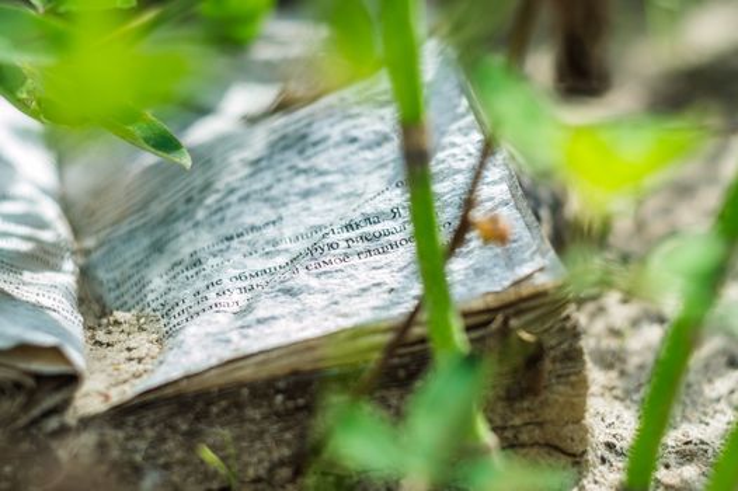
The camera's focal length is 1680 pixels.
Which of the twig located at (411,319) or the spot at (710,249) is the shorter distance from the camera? The spot at (710,249)
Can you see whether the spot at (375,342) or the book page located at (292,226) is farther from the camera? The book page located at (292,226)
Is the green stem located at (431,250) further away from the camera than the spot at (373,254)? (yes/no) No
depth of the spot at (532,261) About 463 mm
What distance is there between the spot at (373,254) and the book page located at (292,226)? About 43 mm
